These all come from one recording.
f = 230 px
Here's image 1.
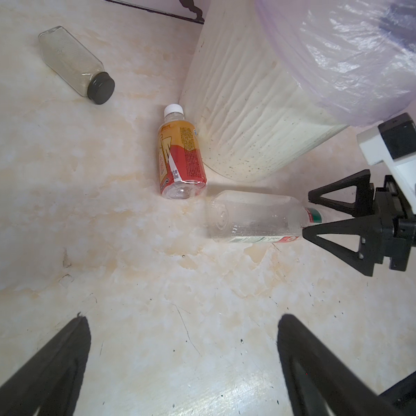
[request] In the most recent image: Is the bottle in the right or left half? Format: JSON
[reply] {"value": "left"}
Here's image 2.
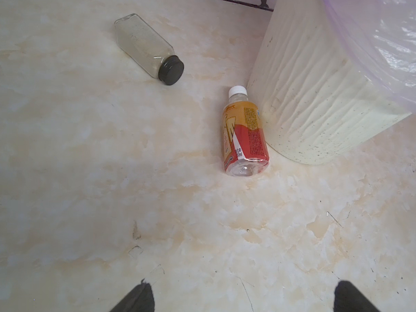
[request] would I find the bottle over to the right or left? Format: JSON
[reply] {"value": "left"}
